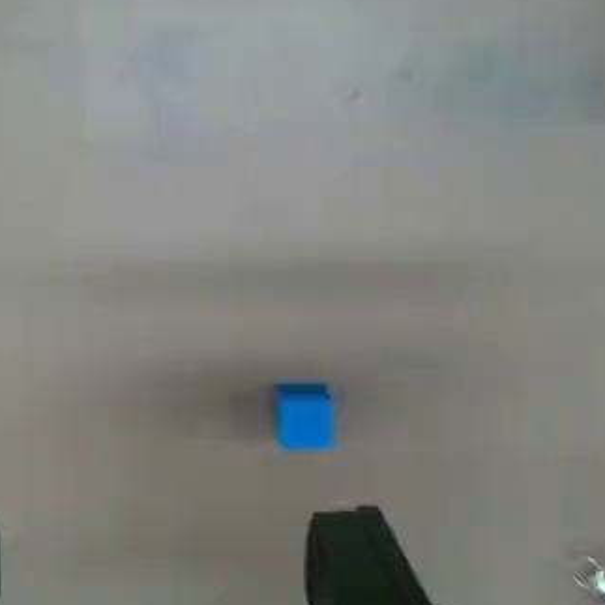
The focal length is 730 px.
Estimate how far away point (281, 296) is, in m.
0.495
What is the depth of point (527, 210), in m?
0.476
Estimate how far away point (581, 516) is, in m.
0.518
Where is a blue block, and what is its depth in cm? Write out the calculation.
Position in the image: (300, 403)
Edges: (304, 384), (304, 448)
Size in pixels = 448 - 384 = 64 px
True size ≈ 4.3 cm
Depth = focal length * true size / size in pixels = 730 * 4.3 / 64 = 49.0 cm
